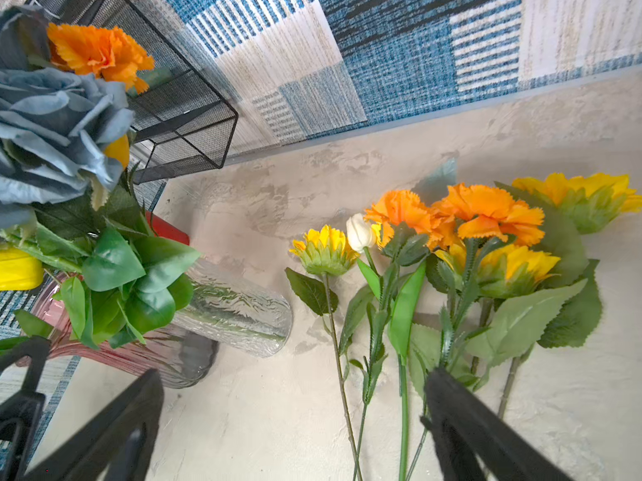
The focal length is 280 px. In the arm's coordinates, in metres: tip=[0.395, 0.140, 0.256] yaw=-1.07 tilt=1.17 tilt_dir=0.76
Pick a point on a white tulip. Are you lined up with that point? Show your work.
White tulip: at (361, 234)
Where the gripper would land, going straight down: (428, 429)
Gap right in the picture ~ -0.019 m
Gap up in the picture ~ 0.179 m
Picture right, in the arm's axes = (cos(yaw), sin(yaw)) = (cos(-1.07), sin(-1.07)) = (0.480, -0.877)
Picture up, in the arm's axes = (-sin(yaw), cos(yaw)) = (0.877, 0.480)
Move = gap right * picture right + gap up * picture up = -0.019 * (0.480, -0.877) + 0.179 * (0.877, 0.480) = (0.148, 0.103) m
New position = tip + move = (0.395, 0.140) + (0.148, 0.103) = (0.543, 0.243) m
Length of the move = sqrt(0.148**2 + 0.103**2) = 0.180 m
Lined up (within 0.02 m)? 0.180 >= 0.02, so no
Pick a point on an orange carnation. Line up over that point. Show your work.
Orange carnation: at (89, 50)
Where the gripper would land, going straight down: (428, 429)
Gap right in the picture ~ -0.120 m
Gap up in the picture ~ 0.198 m
Picture right, in the arm's axes = (cos(yaw), sin(yaw)) = (cos(-1.07), sin(-1.07)) = (0.480, -0.877)
Picture up, in the arm's axes = (-sin(yaw), cos(yaw)) = (0.877, 0.480)
Move = gap right * picture right + gap up * picture up = -0.120 * (0.480, -0.877) + 0.198 * (0.877, 0.480) = (0.116, 0.200) m
New position = tip + move = (0.395, 0.140) + (0.116, 0.200) = (0.511, 0.340) m
Length of the move = sqrt(0.116**2 + 0.200**2) = 0.231 m
Lined up before moving (within 0.02 m)? 0.231 >= 0.02, so no
